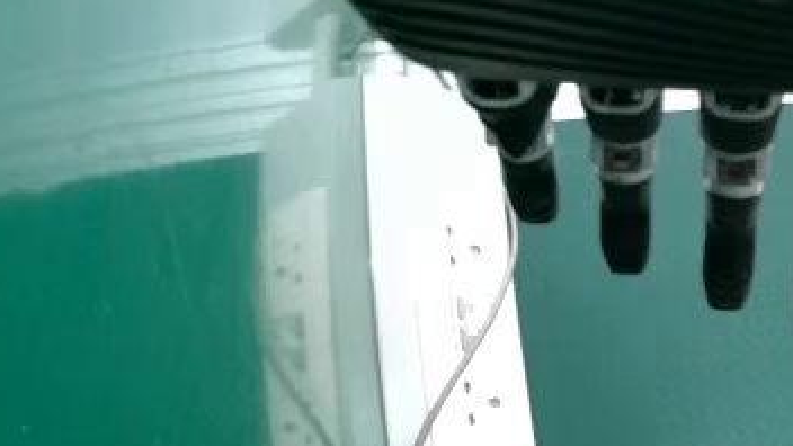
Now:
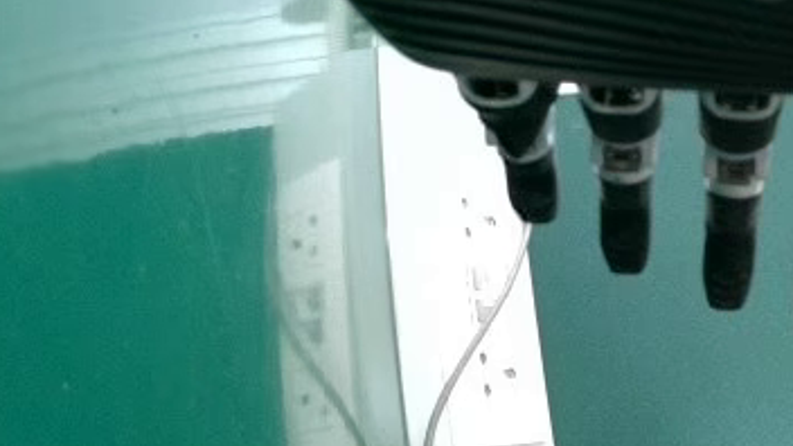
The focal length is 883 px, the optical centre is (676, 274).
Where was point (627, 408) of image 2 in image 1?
[612, 437]
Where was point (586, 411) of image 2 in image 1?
[571, 439]
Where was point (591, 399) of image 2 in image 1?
[576, 428]
